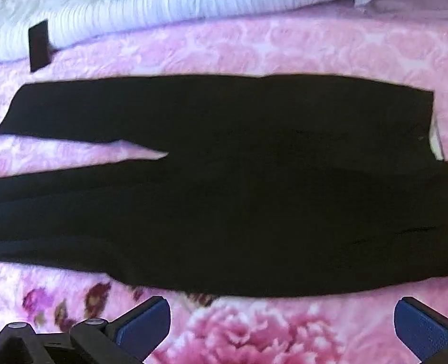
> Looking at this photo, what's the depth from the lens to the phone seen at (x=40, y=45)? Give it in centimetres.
93.4
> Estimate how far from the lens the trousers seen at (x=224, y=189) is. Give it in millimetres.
533
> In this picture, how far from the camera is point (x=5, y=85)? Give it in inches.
35.8
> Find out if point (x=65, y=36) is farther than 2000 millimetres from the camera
No
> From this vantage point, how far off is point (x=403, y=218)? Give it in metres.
0.446
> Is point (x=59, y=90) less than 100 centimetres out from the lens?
Yes
